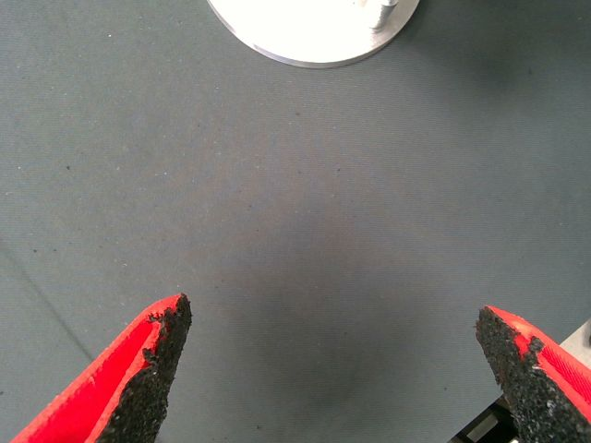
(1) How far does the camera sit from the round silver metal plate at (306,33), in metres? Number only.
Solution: 0.195
